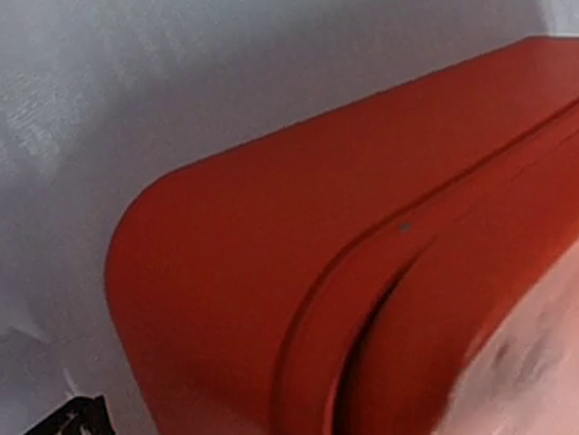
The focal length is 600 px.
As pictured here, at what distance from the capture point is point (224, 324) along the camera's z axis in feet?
0.277

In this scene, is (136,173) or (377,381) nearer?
(377,381)

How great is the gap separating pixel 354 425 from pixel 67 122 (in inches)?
2.71

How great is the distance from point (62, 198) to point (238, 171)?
33mm

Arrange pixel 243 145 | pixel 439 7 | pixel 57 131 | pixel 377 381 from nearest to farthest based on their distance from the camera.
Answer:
pixel 377 381 < pixel 57 131 < pixel 243 145 < pixel 439 7

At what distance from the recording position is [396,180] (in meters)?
0.101

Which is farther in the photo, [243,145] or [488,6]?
[488,6]

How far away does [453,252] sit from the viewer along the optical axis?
81 mm

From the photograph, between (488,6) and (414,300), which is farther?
(488,6)

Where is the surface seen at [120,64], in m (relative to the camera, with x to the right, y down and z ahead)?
(-0.031, -0.027, 0.104)

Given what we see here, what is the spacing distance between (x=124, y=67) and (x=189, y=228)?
3.2 centimetres

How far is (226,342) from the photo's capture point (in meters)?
0.084

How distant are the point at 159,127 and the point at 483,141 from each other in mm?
62

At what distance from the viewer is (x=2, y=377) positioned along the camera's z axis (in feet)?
0.332

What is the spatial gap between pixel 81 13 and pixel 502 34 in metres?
0.137

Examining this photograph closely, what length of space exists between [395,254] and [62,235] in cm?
6.0

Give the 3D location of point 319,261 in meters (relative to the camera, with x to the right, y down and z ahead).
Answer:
(0.004, 0.006, 0.082)

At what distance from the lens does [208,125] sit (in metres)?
0.119

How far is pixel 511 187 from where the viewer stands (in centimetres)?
9.2

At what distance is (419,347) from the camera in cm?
7.2

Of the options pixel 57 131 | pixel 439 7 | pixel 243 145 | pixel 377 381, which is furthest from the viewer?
pixel 439 7

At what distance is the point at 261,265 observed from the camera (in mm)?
86

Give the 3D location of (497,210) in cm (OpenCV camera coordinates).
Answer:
(3.1, -0.1, 8.7)
